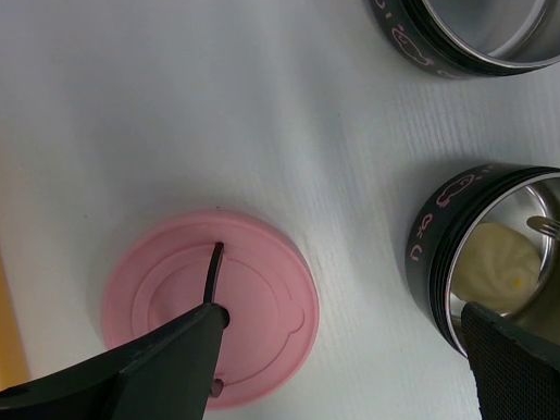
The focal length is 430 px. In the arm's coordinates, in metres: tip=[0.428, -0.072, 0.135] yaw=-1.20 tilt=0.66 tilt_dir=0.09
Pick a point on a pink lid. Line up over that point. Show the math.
Pink lid: at (259, 289)
Where the gripper would land: (300, 244)
Offset right in the image ≈ -0.026 m
Offset up in the image ≈ -0.023 m
Image right, in the arm's axes = (cos(yaw), sin(yaw)) = (cos(-1.20), sin(-1.20)) = (0.362, -0.932)
Image up, in the arm's axes = (-sin(yaw), cos(yaw)) = (0.932, 0.362)
Move = offset right × image right + offset up × image up = -0.026 × (0.362, -0.932) + (-0.023) × (0.932, 0.362) = (-0.031, 0.016) m
Target = tip + move = (0.428, -0.072) + (-0.031, 0.016) = (0.397, -0.056) m
Length of the move = √((-0.031)² + 0.016²) = 0.035 m
Lined up before moving (within 0.02 m)? 0.035 ≥ 0.02, so no
